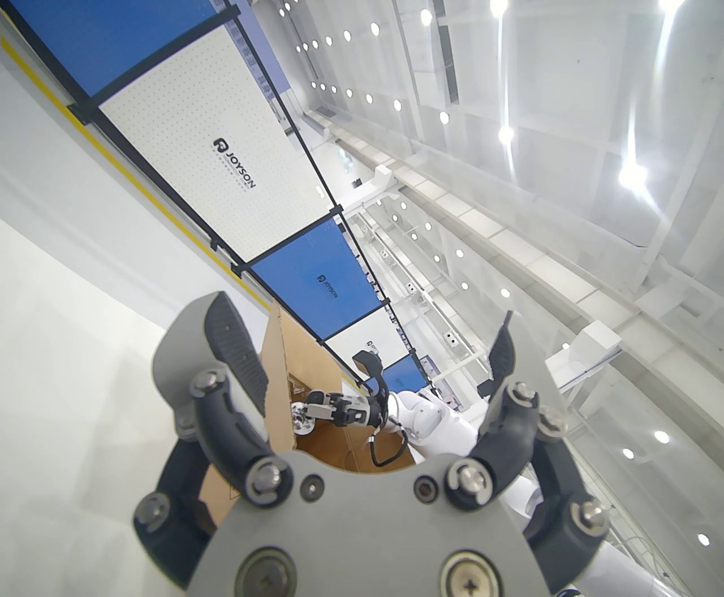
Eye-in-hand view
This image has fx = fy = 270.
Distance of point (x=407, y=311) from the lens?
11.43 metres.
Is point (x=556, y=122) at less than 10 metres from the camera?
Yep.
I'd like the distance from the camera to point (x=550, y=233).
8.10 metres.
